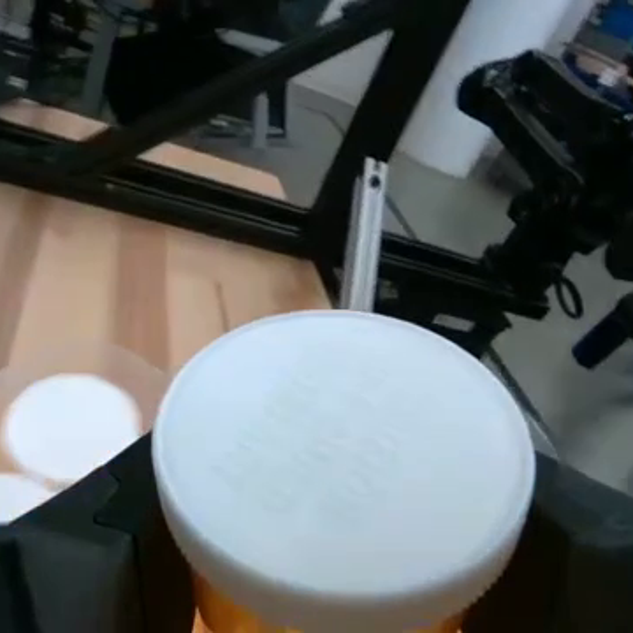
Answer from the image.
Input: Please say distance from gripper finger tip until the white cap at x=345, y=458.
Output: 4.2 centimetres
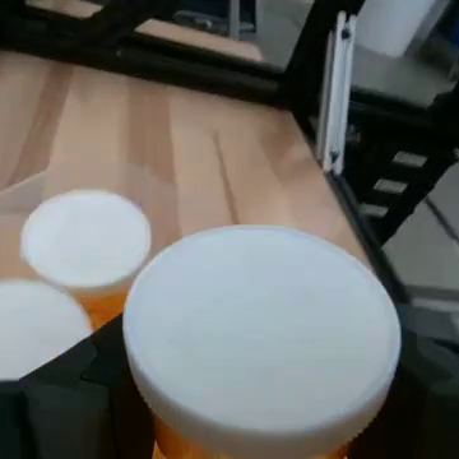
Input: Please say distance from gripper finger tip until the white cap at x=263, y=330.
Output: 4.3 centimetres
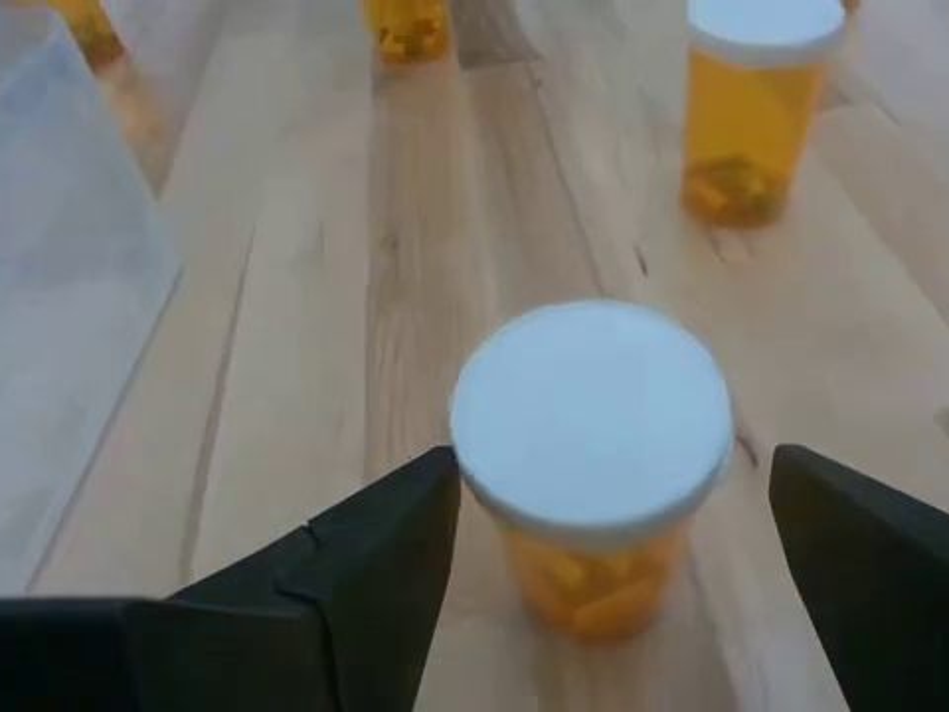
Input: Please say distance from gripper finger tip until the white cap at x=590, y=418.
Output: 1.4 centimetres
